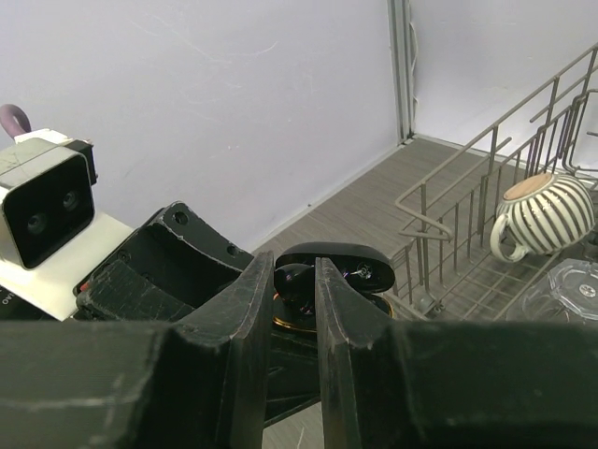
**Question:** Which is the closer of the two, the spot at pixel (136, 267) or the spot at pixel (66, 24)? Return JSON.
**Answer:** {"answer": "spot at pixel (136, 267)"}

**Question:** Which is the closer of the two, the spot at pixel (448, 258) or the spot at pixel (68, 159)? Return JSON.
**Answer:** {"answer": "spot at pixel (68, 159)"}

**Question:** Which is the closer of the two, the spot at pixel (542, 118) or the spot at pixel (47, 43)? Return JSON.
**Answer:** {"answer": "spot at pixel (47, 43)"}

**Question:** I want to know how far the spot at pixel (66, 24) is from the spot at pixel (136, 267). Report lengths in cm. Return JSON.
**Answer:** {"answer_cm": 43.9}

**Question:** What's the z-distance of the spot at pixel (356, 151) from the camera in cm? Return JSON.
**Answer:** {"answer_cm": 83.5}

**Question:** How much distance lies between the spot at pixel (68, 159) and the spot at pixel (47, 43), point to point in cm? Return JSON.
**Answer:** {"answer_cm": 41.5}

